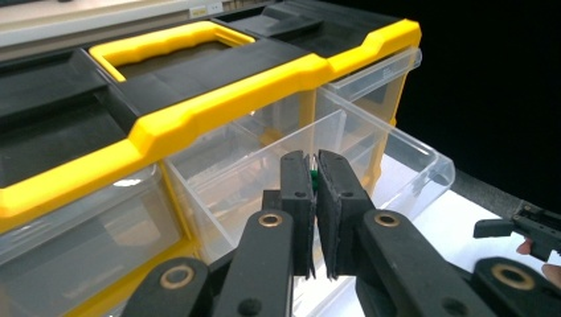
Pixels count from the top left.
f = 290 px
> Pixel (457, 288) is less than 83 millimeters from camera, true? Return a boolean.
True
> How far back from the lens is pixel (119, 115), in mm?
153 millimeters.
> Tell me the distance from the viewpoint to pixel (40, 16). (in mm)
1005 millimeters.
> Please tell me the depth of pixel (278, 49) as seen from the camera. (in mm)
210 millimeters.
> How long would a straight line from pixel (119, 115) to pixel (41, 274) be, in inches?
3.6 inches.
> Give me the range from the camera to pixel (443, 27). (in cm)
76.7 centimeters.
